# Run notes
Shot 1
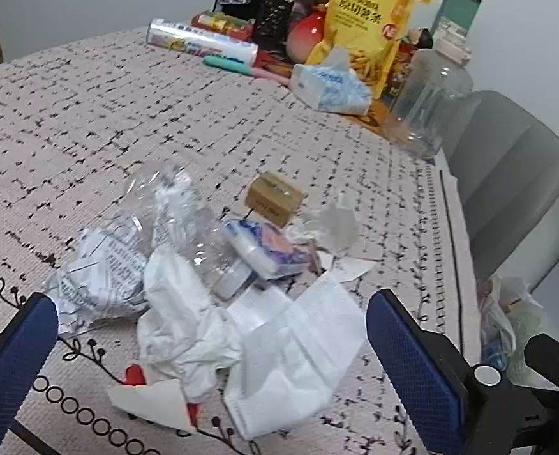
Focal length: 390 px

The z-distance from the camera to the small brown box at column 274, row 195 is 36 cm.
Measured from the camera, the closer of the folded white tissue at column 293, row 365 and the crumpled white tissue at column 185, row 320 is the crumpled white tissue.
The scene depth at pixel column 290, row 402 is 23 cm.
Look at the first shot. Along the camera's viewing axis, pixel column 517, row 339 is 97 cm out.
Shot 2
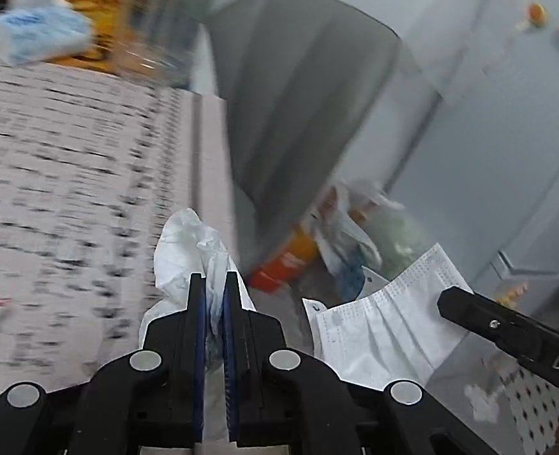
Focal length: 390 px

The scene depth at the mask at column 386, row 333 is 21 cm.
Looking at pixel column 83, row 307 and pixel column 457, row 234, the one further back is pixel column 457, row 234.
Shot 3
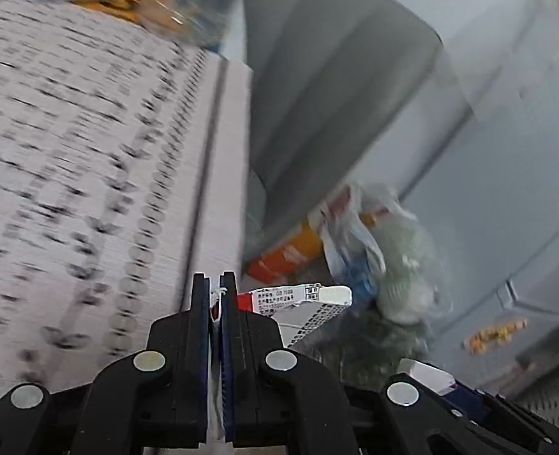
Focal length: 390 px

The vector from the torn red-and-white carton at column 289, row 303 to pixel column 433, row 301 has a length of 88 cm.
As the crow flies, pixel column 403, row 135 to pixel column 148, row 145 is 97 cm.
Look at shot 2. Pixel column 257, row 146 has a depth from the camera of 86 cm.
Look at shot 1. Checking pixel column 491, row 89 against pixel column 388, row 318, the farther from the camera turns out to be pixel column 491, row 89.
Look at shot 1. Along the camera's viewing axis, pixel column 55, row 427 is 17 cm out.
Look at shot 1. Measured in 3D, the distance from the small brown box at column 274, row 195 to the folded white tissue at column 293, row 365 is 17 cm.
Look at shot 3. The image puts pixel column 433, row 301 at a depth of 92 cm.
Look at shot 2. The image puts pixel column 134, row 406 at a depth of 7 cm.
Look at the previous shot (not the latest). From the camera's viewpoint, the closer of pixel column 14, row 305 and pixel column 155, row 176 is pixel column 14, row 305.
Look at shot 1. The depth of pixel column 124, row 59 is 54 cm.
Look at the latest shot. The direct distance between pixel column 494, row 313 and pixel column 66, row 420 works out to 96 cm.
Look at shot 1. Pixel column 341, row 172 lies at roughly 51 cm from the camera.
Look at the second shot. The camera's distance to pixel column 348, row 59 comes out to 66 cm.
